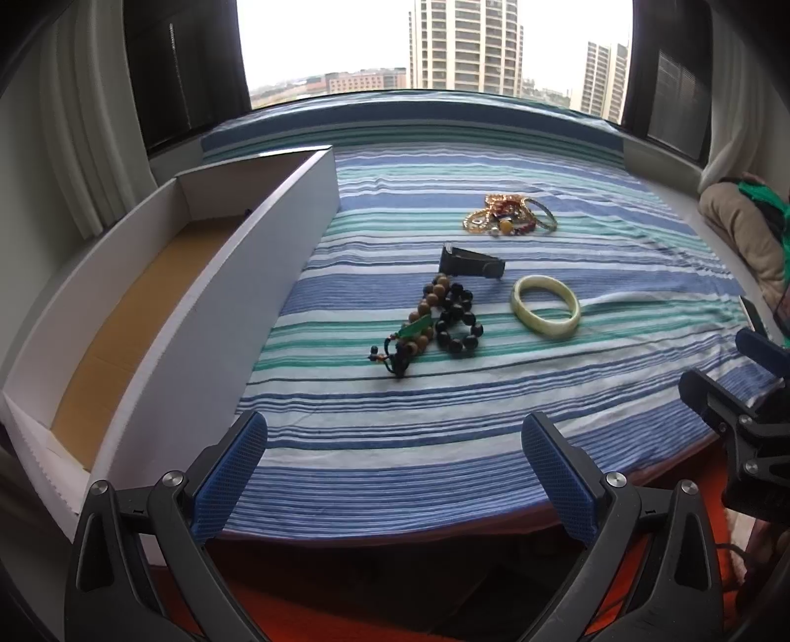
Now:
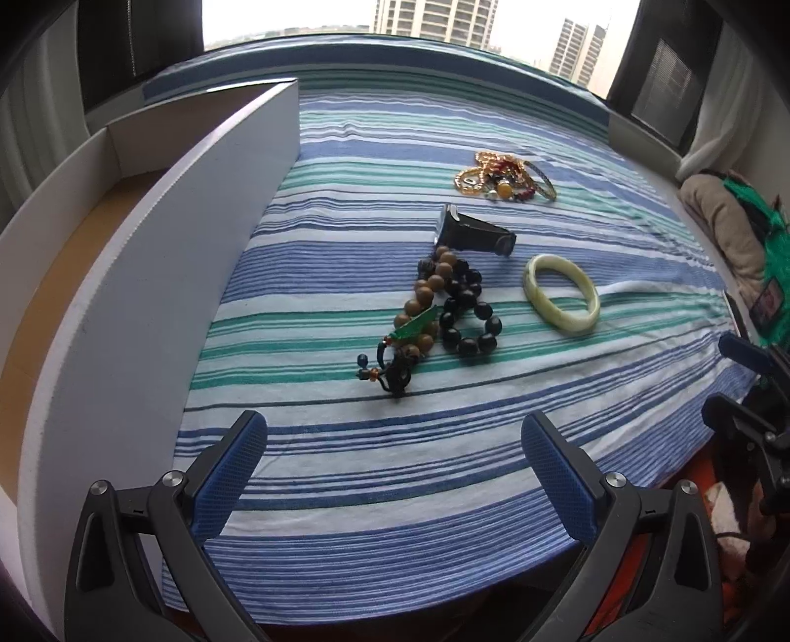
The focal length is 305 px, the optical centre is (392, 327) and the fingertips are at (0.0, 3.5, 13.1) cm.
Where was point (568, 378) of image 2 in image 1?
[542, 370]
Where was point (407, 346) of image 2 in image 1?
[408, 343]
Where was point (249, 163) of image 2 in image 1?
[297, 218]
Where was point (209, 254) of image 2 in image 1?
[271, 281]
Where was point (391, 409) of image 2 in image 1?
[394, 385]
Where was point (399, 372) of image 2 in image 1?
[401, 360]
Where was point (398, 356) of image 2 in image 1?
[399, 349]
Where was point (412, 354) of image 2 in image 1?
[410, 348]
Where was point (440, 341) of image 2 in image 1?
[435, 342]
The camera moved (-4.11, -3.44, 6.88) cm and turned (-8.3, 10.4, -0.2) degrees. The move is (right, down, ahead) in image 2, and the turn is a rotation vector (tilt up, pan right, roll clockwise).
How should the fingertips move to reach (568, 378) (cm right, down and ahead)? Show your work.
Match in image 1: (542, 370)
Lens distortion: too large to triangulate
Depth by eye ≈ 18.8 cm
Right of the camera ≈ 12.4 cm
Down from the camera ≈ 3.6 cm
From the fingertips = (right, down, depth) - fingertips = (12.4, 3.6, 18.8) - (0.0, 3.5, 13.1) = (12.4, 0.1, 5.7) cm
Would closing now pinch that exact spot? no
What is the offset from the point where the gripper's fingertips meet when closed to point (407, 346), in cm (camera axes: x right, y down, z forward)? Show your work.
Match in image 1: (408, 343)
Lens distortion: small
Corrected for the turn = (408, 343) rotated by (8.3, -10.4, 0.2) degrees = (352, 299)
Disparity in x = 352 - 407 = -55 px
Pixels from centre = 352 - 392 = -40 px
Depth = (focal length · move right - pixels from centre · move ahead) / disparity = (305 · (-4.11) - (-40) · 6.88) / (-55) = (-1253.55 - (-275.2)) / (-55) = -978.35 / (-55) = 17.8 cm
Right of the camera = (x - centre x) · depth / focal length = (407 - 392) · 17.8 / 305 = 0.9 cm
Down from the camera = (y - centre y) · depth / focal length = (346 - 327) · 17.8 / 305 = 1.1 cm
From the fingertips = (right, down, depth) - fingertips = (0.9, 1.1, 17.8) - (0.0, 3.5, 13.1) = (0.9, -2.4, 4.7) cm
Would closing now pinch that exact spot? no
